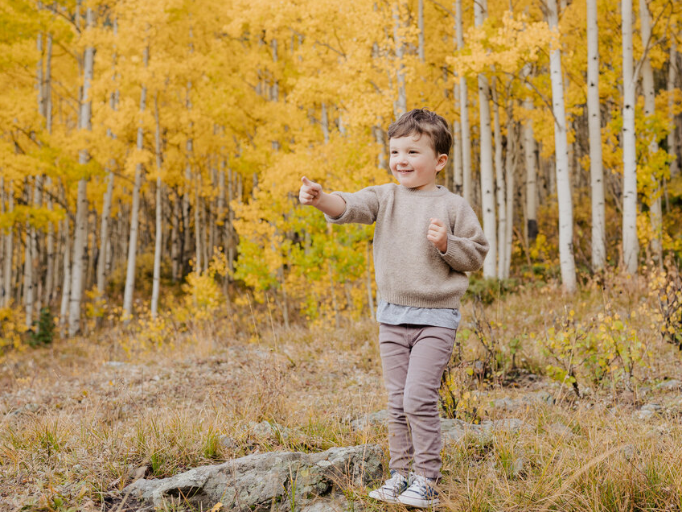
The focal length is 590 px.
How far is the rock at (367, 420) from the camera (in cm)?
324.8
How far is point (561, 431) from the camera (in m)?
2.943
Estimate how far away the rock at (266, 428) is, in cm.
300.1
